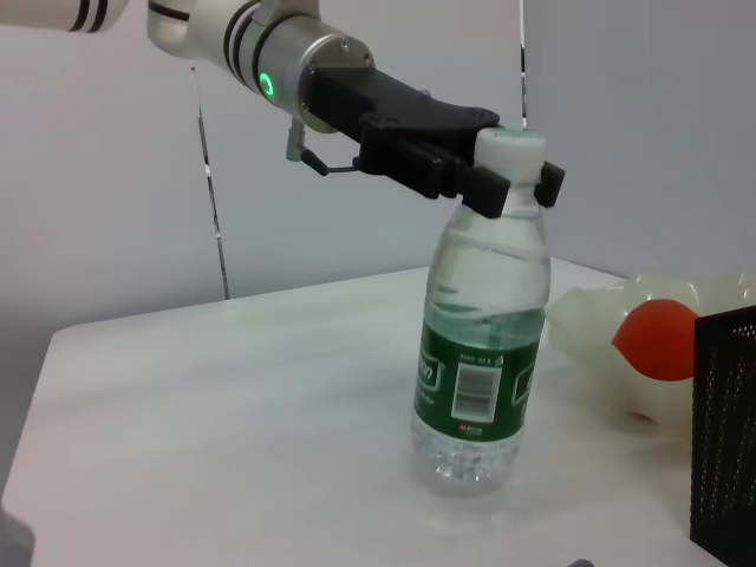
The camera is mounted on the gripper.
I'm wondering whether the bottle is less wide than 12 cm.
Yep
